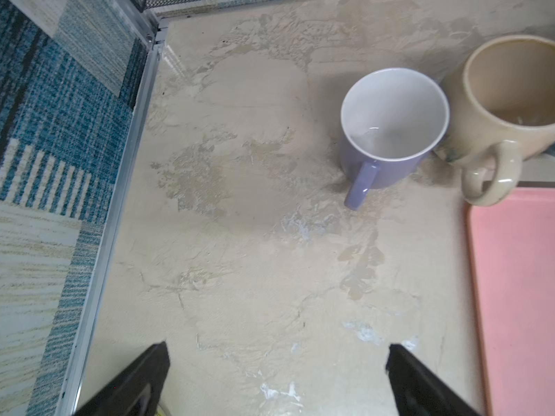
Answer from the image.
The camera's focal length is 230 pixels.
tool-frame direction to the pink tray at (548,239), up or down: Down.
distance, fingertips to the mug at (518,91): 30.3 cm.
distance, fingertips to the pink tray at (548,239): 29.3 cm.
